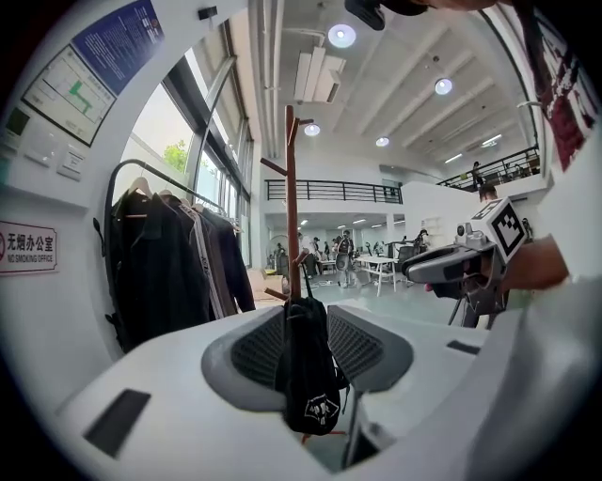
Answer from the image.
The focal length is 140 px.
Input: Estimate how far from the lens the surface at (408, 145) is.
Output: Approximately 4771 mm.
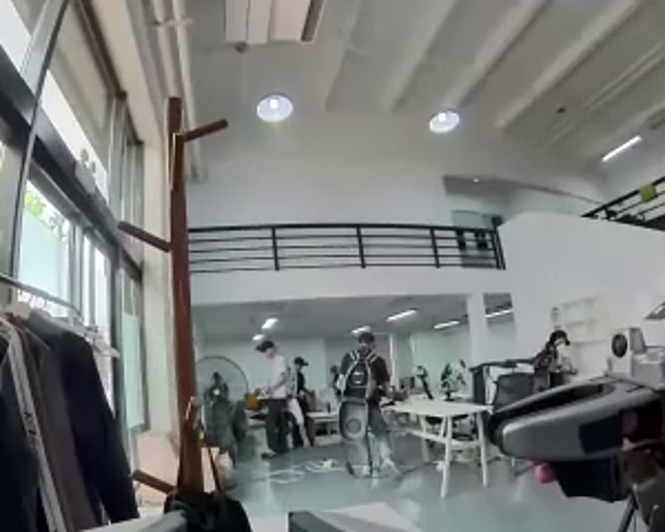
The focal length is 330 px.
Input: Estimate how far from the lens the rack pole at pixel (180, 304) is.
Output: Approximately 459 mm.
